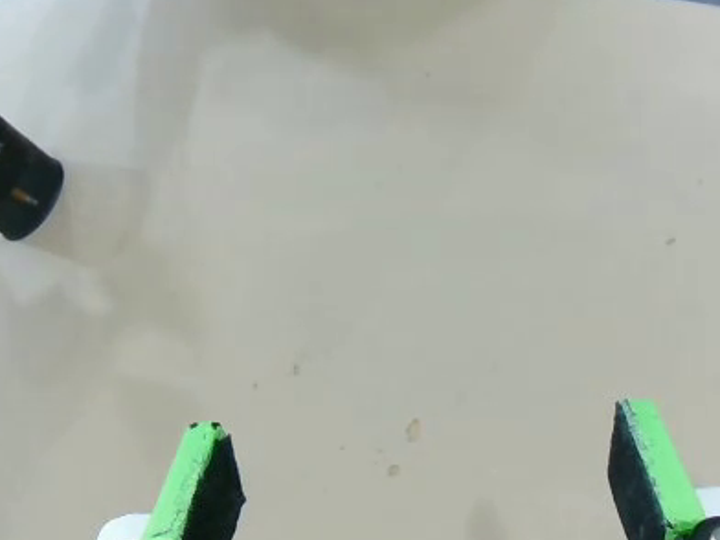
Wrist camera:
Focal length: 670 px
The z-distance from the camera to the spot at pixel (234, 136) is 465 mm.
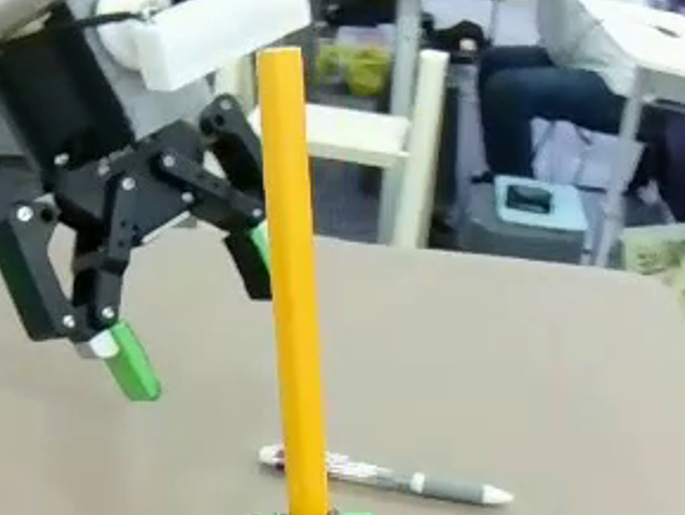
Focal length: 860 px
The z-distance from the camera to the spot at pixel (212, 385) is 533 mm.
